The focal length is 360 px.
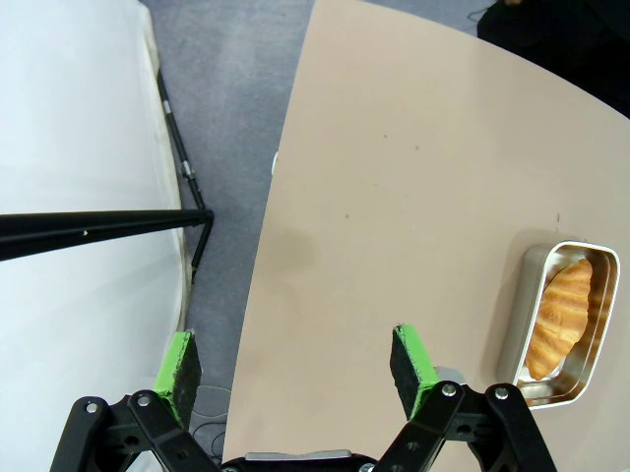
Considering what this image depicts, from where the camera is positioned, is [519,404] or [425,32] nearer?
[519,404]

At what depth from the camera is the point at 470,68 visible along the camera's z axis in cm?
32.4

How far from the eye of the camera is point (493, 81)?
0.33 metres

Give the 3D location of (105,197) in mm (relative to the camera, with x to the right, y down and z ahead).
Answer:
(-589, -136, 925)

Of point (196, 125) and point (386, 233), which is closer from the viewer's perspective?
point (386, 233)

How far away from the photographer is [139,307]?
1.02 m

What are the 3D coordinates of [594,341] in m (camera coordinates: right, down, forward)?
(0.343, 0.117, 0.319)

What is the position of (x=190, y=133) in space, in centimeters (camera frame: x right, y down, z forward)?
(-46.1, -43.6, 131.2)

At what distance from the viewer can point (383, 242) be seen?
0.34 metres

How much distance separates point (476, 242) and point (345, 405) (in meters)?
0.22

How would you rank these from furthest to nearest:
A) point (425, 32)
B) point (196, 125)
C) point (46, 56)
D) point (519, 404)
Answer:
point (196, 125)
point (46, 56)
point (425, 32)
point (519, 404)

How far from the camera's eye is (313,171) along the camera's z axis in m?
0.34

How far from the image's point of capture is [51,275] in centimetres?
65.2

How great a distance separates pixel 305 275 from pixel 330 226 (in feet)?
0.18

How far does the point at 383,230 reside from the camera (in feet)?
1.12

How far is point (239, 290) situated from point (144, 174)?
56.8cm

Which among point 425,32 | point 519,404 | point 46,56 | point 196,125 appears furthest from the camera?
point 196,125

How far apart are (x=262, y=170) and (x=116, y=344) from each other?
2.607ft

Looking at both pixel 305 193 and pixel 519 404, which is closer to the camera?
pixel 519 404

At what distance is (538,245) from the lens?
1.118 feet

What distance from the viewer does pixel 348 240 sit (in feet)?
1.13

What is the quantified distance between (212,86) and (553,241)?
1309 millimetres

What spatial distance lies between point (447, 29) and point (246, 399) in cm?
46.2
